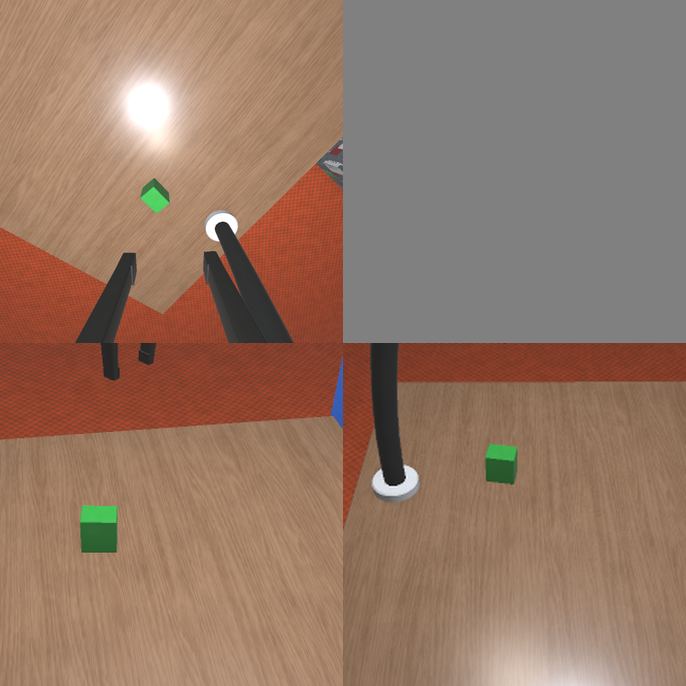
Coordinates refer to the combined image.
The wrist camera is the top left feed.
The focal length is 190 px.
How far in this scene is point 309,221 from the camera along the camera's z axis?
143.9cm

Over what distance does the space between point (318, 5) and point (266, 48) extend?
127mm

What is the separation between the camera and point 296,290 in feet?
5.38

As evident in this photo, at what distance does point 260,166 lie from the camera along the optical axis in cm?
50.6

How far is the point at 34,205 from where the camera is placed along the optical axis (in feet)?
1.66

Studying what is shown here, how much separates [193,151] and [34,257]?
5.084 feet

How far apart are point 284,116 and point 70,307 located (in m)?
1.97

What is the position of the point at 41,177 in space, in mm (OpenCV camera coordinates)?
(-323, 14, 485)

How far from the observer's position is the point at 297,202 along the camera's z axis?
1.39 metres

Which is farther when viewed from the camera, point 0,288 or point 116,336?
point 116,336

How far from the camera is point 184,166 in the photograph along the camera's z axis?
0.50 meters

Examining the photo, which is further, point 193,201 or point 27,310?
point 27,310

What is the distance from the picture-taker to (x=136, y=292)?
0.61 meters

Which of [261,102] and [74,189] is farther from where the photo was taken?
[74,189]

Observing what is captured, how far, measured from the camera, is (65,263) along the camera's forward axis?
4.716 ft

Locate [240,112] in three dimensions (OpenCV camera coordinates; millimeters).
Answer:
(166, -141, 463)

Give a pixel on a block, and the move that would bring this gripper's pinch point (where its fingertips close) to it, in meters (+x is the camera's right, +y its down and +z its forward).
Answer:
(155, 195), offset (-0.036, -0.016, 0.292)

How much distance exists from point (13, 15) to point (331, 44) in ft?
2.19
